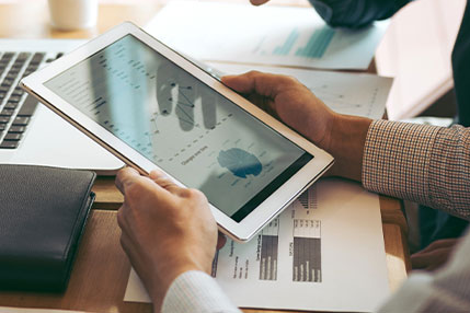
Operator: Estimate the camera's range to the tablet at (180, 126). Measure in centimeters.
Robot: 100.2 centimeters.
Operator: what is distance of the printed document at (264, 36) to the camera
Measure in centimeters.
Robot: 130.3 centimeters.
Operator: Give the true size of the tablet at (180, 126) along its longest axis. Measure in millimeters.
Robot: 228 millimeters.
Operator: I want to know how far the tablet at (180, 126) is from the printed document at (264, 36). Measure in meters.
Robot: 0.327 meters.
